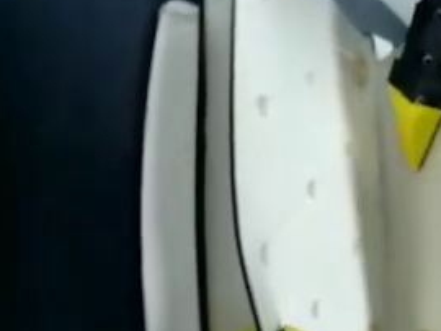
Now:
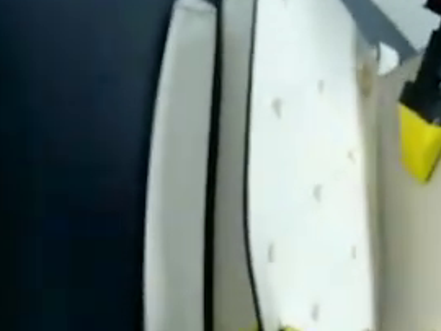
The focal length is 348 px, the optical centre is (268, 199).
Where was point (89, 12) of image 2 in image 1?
[76, 21]
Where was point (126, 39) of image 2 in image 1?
[114, 45]
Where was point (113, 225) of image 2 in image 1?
[102, 222]
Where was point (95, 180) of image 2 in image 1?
[84, 179]
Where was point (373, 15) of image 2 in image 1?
[374, 10]
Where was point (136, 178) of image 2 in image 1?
[124, 177]
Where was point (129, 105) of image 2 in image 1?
[117, 107]
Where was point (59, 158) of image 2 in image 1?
[50, 160]
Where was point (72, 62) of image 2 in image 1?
[61, 70]
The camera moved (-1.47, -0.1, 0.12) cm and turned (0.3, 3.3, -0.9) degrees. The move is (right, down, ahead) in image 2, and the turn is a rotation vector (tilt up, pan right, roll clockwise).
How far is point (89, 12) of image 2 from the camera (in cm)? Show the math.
Match in image 1: (76, 21)
Lens distortion: too large to triangulate
Estimated depth ≈ 11.2 cm
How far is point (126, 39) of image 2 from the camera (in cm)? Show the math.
Match in image 1: (114, 45)
Lens distortion: too large to triangulate
Estimated depth ≈ 12.6 cm
